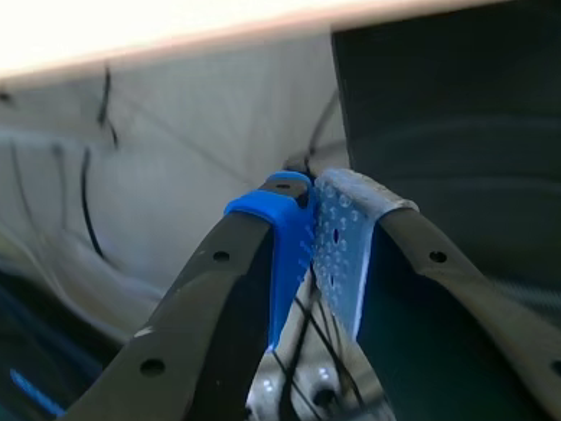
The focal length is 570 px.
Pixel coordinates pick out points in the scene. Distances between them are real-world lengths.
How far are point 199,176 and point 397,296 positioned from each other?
80.6 centimetres

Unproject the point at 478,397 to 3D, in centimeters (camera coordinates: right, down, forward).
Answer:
(2.5, 2.4, 7.4)

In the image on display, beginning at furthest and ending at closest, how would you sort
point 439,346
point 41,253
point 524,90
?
point 41,253
point 524,90
point 439,346

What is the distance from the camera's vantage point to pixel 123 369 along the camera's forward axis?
0.066 m

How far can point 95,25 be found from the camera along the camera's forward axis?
14.0 cm

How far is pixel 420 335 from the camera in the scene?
3.42 inches

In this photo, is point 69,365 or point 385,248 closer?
point 385,248

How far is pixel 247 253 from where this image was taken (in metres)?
0.091

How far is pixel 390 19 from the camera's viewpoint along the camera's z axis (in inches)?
14.27

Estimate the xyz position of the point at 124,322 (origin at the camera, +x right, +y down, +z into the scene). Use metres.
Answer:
(-0.247, 0.177, 0.908)

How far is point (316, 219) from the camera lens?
4.69 inches

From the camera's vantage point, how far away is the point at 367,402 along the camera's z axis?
1.236 ft

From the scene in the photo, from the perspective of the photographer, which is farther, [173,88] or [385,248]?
[173,88]

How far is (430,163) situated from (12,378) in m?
0.659

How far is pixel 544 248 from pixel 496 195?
45 millimetres

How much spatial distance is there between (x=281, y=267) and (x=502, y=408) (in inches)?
1.90

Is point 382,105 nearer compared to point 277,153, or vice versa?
point 382,105

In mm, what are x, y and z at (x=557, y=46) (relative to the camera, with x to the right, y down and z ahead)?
(175, -104, 354)

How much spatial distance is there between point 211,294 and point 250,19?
84 mm

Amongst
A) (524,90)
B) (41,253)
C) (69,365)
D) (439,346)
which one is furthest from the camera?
(41,253)

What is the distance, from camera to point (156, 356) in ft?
0.224

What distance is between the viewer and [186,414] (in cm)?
6.0

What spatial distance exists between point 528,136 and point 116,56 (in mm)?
294
